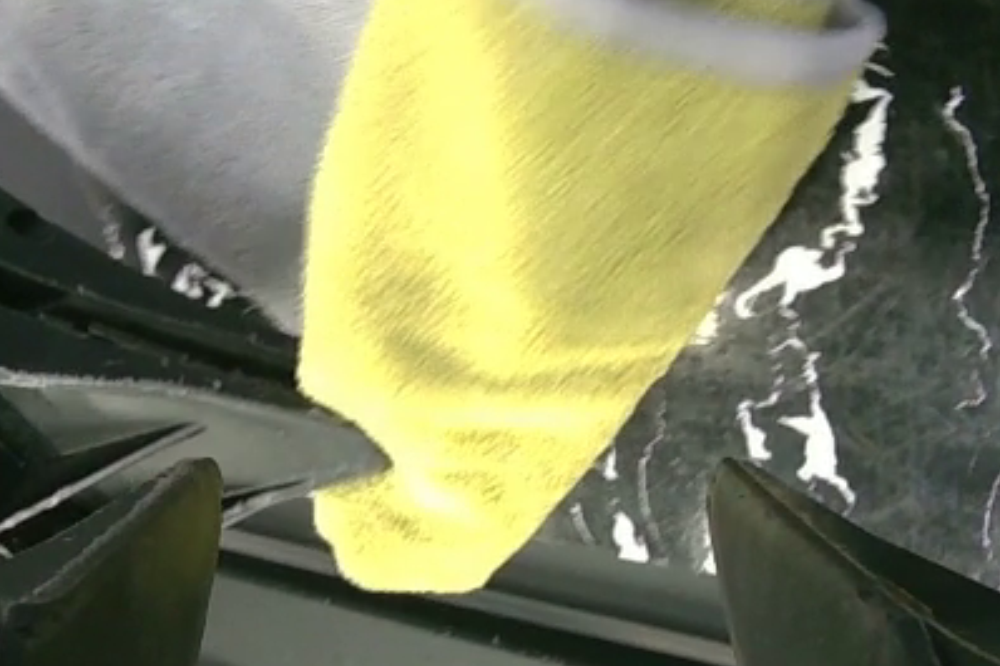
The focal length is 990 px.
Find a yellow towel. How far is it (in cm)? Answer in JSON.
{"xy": [619, 38], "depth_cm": 12.9}
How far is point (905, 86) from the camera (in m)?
0.159
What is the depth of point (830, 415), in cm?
19.5
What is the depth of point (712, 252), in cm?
14.9
